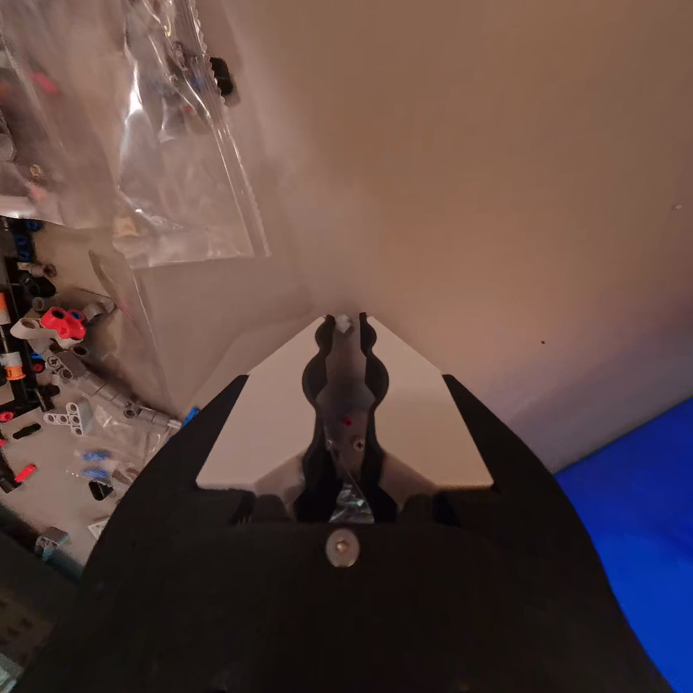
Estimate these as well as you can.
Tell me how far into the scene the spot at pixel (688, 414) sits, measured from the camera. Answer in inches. 5.9 inches
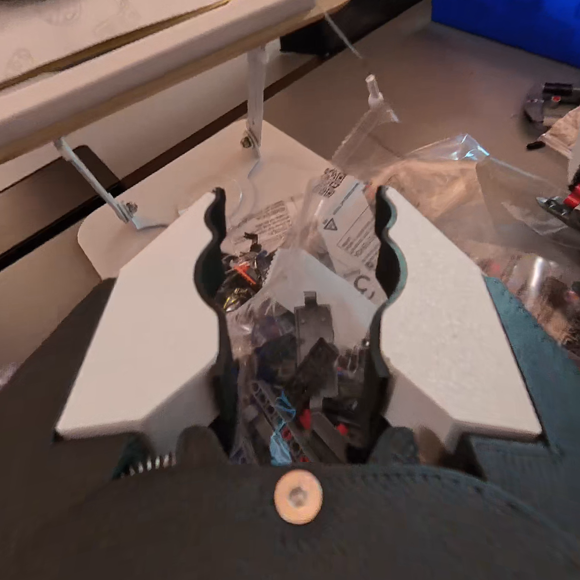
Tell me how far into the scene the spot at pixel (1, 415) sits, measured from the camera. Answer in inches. 2.7 inches
